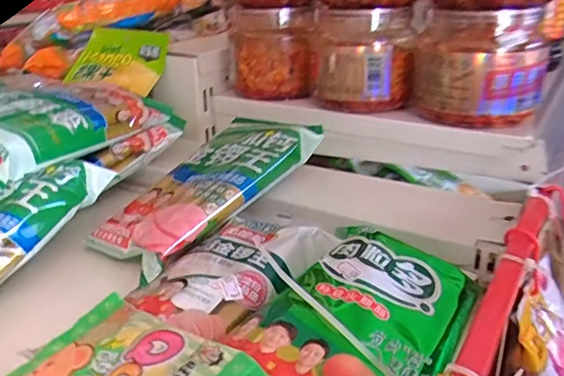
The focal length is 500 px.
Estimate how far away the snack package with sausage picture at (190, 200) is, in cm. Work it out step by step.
Edges: (87, 242), (323, 131)
Real size ~ 22.7 cm
Apparent size = sqrt((323 - 87)**2 + (242 - 131)**2) = 261 px
Depth = focal length * real size / apparent size = 500 * 22.7 / 261 = 43.5 cm
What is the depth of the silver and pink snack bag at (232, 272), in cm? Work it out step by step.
Edges: (126, 299), (338, 240)
Real size ~ 15.6 cm
Apparent size = sqrt((338 - 126)**2 + (299 - 240)**2) = 220 px
Depth = focal length * real size / apparent size = 500 * 15.6 / 220 = 35.5 cm
